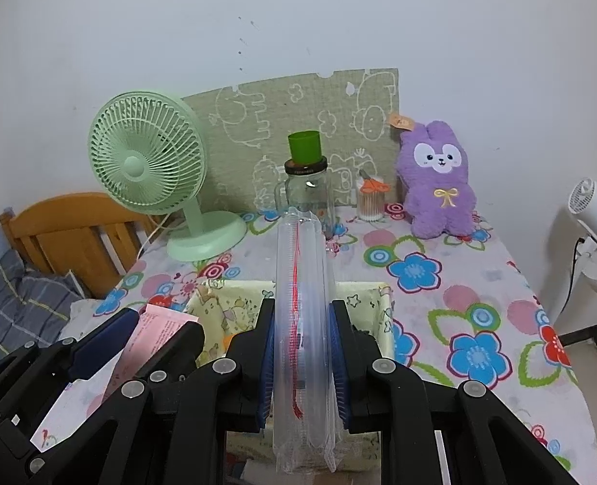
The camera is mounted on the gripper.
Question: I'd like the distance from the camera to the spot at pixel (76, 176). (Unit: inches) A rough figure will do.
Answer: 27

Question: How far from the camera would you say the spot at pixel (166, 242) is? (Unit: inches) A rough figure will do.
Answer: 24

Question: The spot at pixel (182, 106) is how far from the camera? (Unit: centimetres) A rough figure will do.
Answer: 37

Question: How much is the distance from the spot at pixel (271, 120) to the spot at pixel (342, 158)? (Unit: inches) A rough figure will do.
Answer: 6

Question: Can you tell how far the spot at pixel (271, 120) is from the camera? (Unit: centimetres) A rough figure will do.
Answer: 56

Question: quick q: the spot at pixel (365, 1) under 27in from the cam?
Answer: yes

